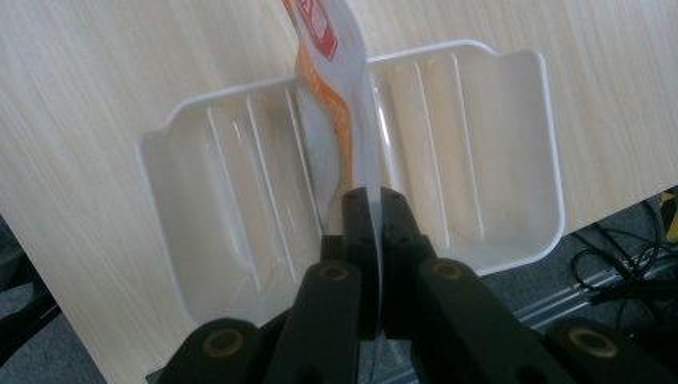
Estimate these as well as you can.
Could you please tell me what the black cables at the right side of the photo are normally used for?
Carrying power or signals
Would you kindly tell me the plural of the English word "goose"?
Geese
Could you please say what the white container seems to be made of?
It seems to be made of plastic.
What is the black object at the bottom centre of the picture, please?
A robot gripper
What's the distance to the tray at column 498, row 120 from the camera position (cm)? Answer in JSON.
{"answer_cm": 23.3}
